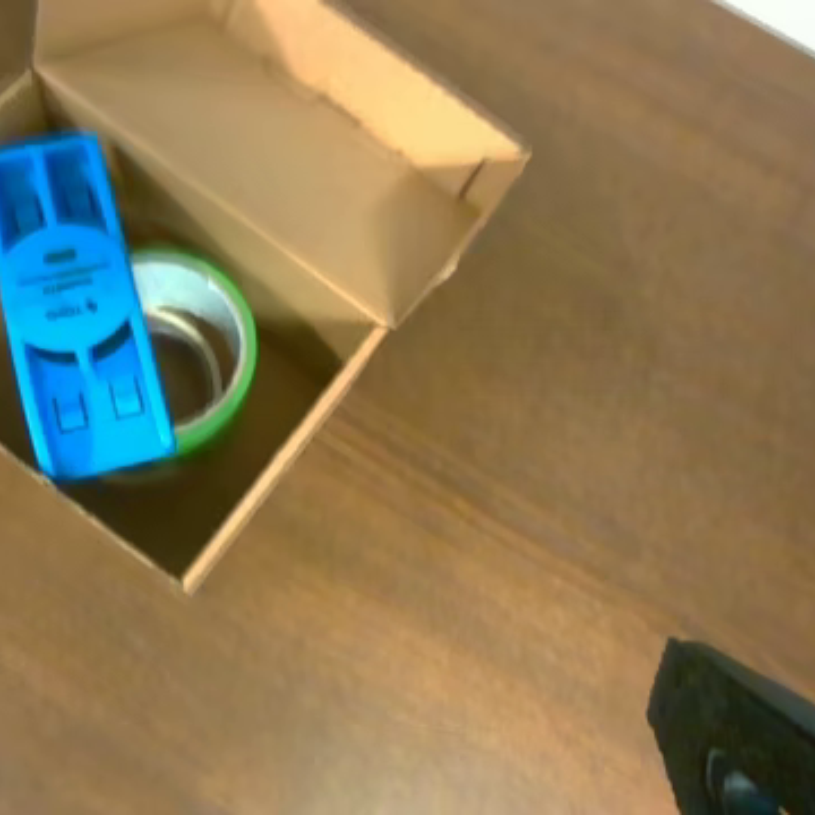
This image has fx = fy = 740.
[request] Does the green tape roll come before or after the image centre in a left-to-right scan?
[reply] before
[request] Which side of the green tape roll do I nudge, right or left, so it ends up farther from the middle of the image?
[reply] right
